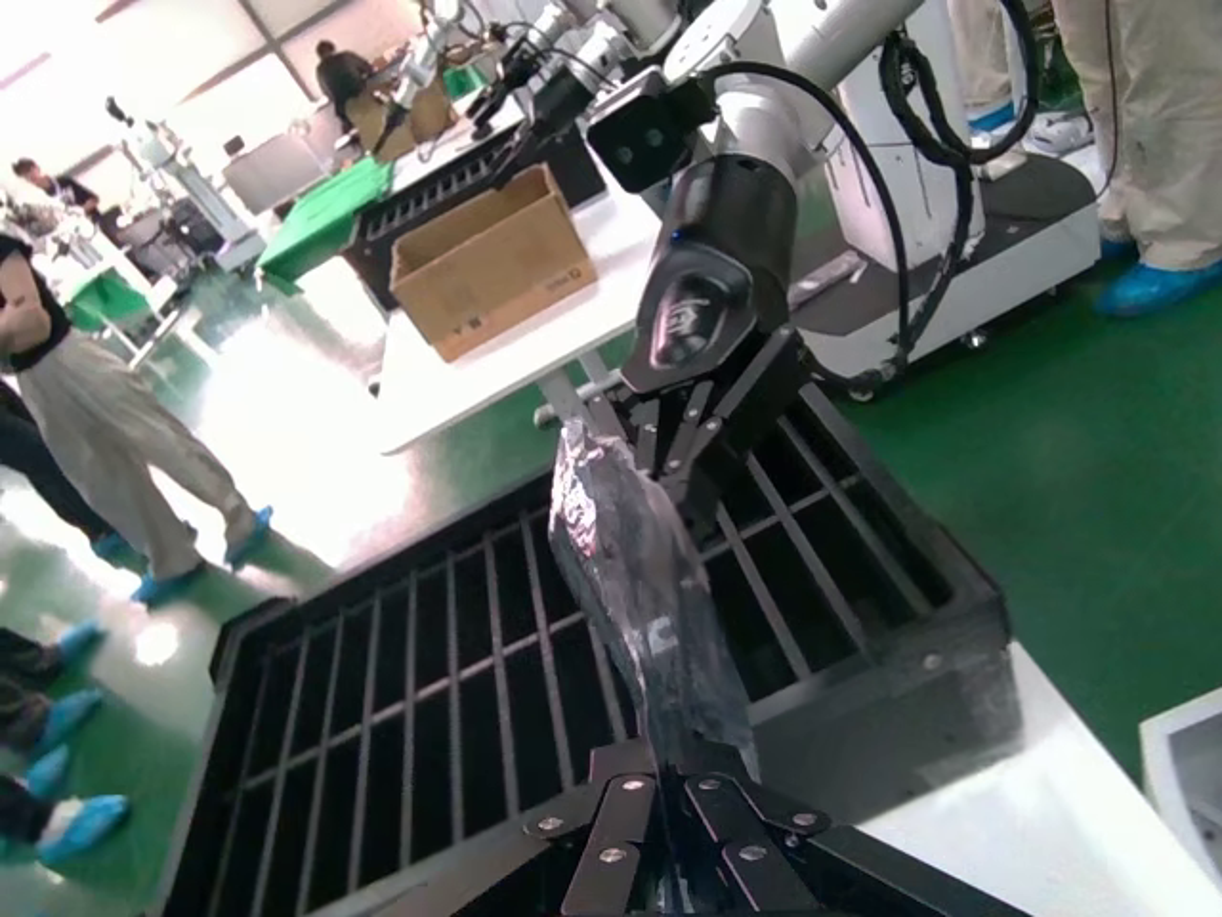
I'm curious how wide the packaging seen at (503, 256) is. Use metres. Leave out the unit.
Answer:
0.30
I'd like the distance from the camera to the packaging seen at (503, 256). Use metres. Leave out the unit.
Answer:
1.21
